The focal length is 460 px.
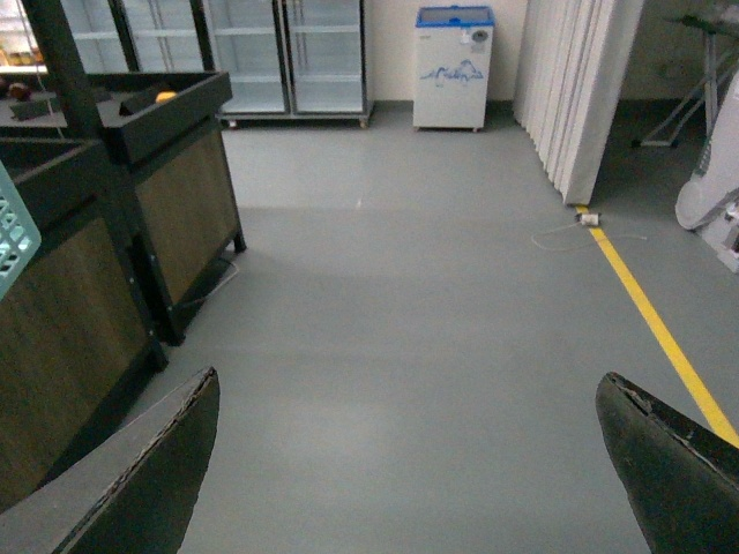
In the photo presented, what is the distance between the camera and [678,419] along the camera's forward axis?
0.081m

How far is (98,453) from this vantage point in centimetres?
7.2

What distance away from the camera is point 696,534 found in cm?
7.4

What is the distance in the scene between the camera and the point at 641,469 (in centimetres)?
8.5

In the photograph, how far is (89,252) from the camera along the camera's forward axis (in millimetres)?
1055

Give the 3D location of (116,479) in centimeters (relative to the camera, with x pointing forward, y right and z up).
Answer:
(6.6, -3.7, -2.9)

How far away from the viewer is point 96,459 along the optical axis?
0.070 metres

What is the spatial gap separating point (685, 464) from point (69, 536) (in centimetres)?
9.2

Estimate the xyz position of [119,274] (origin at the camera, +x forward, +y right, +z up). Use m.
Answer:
(1.166, -0.638, 0.022)

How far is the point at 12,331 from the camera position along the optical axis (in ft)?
2.820

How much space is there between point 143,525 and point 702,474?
89 millimetres

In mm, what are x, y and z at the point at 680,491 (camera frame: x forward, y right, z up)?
(77, 52, -35)

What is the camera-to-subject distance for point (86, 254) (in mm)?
1043

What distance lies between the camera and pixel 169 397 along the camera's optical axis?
8.7 centimetres

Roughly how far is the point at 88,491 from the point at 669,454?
0.092 meters
